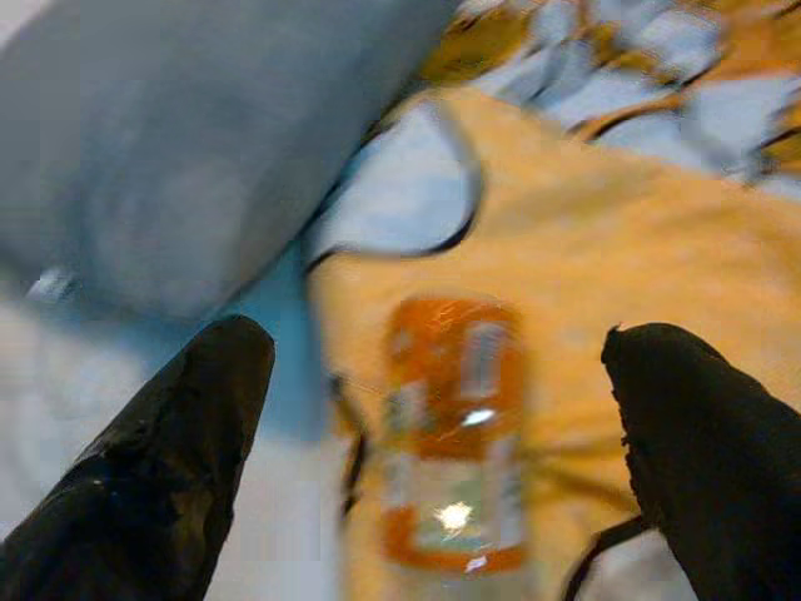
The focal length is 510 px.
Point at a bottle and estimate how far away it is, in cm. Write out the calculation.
Pixel: (452, 518)
Opposite edges: (385, 452), (519, 447)
Span in the image = sqrt((519 - 385)^2 + (452 - 447)^2) = 134 px
True span ≈ 5.5 cm
Distance from the camera = focal length * true span / span in the image = 510 * 5.5 / 134 = 20.9 cm
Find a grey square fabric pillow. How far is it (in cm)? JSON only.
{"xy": [179, 132], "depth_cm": 21.6}
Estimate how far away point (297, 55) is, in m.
0.27
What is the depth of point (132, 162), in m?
0.21
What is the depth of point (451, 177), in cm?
29.6
